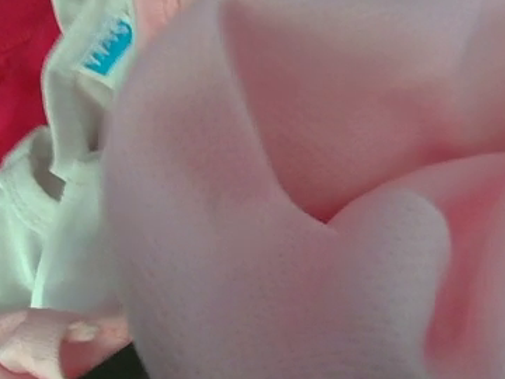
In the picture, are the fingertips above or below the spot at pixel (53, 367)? above
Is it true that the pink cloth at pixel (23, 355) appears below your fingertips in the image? yes
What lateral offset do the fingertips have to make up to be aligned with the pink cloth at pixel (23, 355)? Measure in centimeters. 5.7 cm to the left
